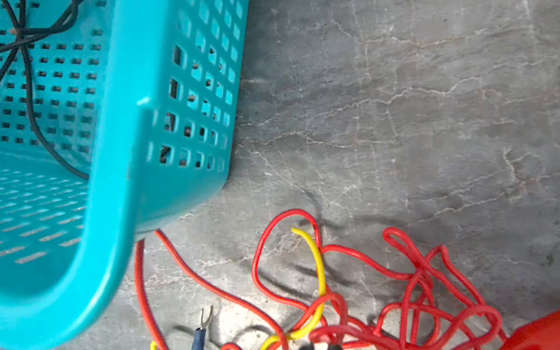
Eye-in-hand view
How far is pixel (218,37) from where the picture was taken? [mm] 147 millimeters
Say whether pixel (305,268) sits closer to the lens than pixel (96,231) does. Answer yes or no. no
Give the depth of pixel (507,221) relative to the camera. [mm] 137 millimeters
